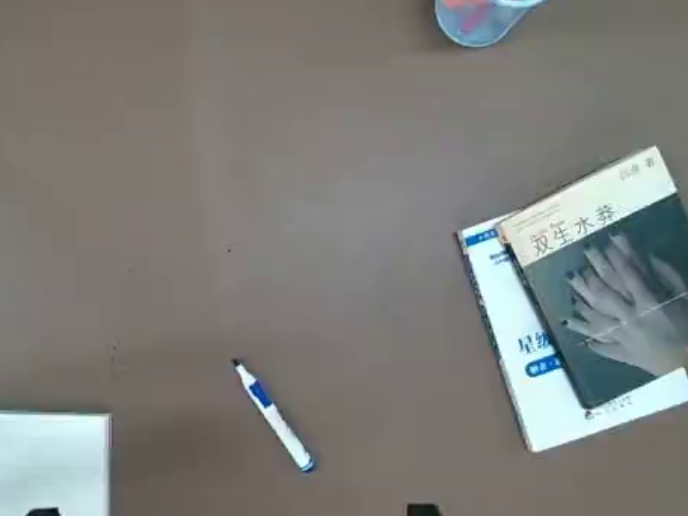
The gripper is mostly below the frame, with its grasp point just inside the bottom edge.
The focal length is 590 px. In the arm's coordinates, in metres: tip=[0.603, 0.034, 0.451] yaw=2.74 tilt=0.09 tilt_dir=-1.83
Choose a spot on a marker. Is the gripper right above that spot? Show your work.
Marker: at (251, 383)
Spot straight below the gripper: (270, 345)
Offset right in the picture ≈ -0.020 m
Offset up in the picture ≈ -0.038 m
Picture right, in the arm's axes = (cos(yaw), sin(yaw)) = (cos(2.74), sin(2.74)) = (-0.920, 0.391)
Picture up, in the arm's axes = (-sin(yaw), cos(yaw)) = (-0.391, -0.920)
Move = offset right · picture right + offset up · picture up = -0.020 · (-0.920, 0.391) + (-0.038) · (-0.391, -0.920) = (0.033, 0.027) m
Target = tip + move = (0.603, 0.034) + (0.033, 0.027) = (0.636, 0.061) m
Length of the move = √(0.033² + 0.027²) = 0.043 m
Lined up (within 0.02 m)? 0.043 ≥ 0.02, so no
